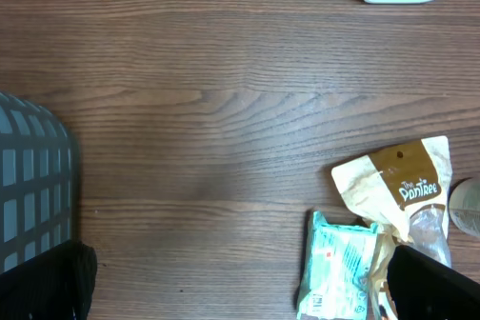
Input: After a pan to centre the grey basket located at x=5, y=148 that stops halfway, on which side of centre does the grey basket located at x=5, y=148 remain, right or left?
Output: left
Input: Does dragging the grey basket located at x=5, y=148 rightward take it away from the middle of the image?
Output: no
